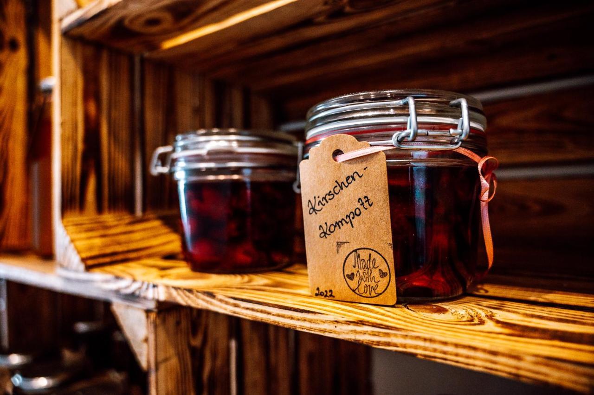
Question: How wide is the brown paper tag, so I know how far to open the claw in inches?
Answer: About 1.9 in, judging by the image.

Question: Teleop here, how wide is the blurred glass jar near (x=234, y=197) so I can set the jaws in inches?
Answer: I'd estimate 3.4 in.

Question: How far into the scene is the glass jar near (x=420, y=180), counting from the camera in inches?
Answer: Looks like 12.5 in.

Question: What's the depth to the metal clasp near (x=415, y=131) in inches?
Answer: About 12.0 in.

